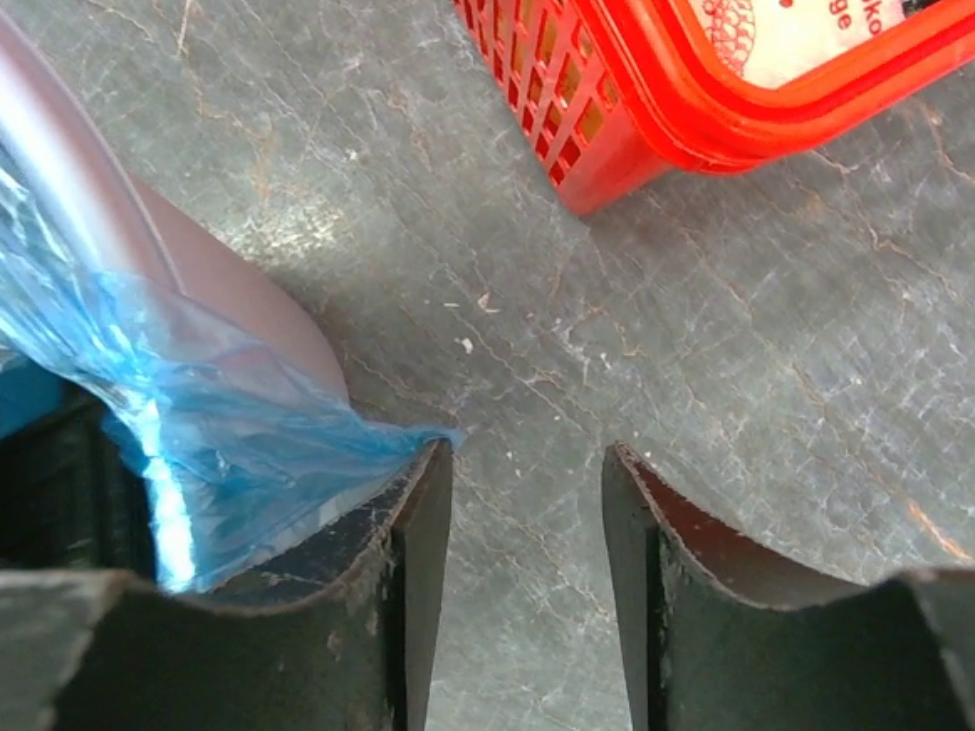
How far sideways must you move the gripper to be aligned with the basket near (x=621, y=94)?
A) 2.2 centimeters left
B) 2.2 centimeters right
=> B)
